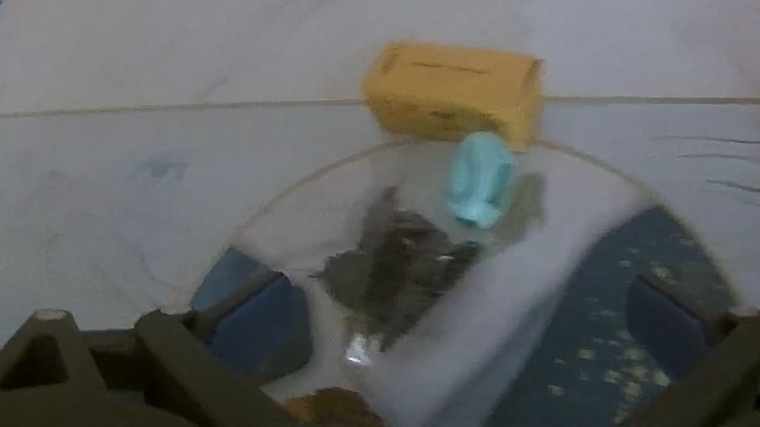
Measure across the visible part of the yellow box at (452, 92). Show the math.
Actual size ~ 4.1 cm
Edge pixels: (445, 139), (459, 47)
Size in the image = sqrt((459 - 445)**2 + (139 - 47)**2) = 93 px
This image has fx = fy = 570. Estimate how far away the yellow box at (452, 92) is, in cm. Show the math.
Distance = focal length * actual size / size in the image = 570 * 4.1 / 93 = 25.1 cm
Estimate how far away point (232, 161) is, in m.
0.284
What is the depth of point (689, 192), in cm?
22.9
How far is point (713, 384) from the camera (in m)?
0.068
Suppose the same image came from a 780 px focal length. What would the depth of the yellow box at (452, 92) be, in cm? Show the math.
Distance = focal length * actual size / size in the image = 780 * 4.1 / 93 = 34.4 cm
